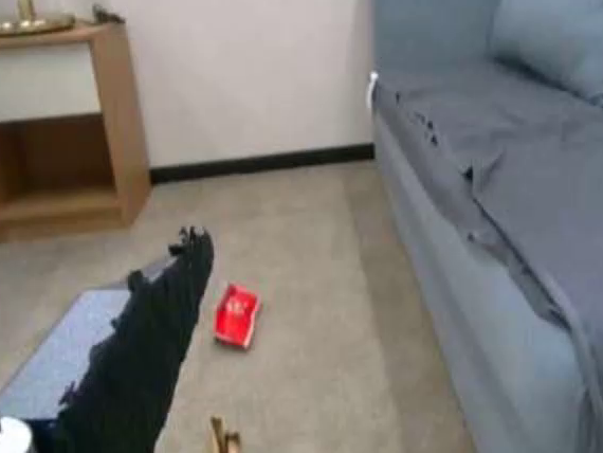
<question>Estimate the camera's range to point (148, 101). (Unit: meters) Roughly is fine. Answer in a sentence.</question>
<answer>I'd estimate 1.9 metres.</answer>
<question>Is it point (416, 318) or point (468, 370) that's closer to the camera? Tell me briefly.</question>
<answer>Closer: point (468, 370)</answer>
<question>Which object lies further away from the lens, point (353, 245) or point (87, 2)? Answer in a sentence.</question>
<answer>That would be point (87, 2).</answer>
<question>Could you estimate how far point (65, 245) is from the camera? (Unit: meters) Roughly is fine. Tell me briefly.</question>
<answer>Looks like 1.6 metres.</answer>
<question>please estimate depth for point (146, 194)
(Unit: meters) Roughly is fine. Tell me briefly.</question>
<answer>Depth: 1.9 metres.</answer>
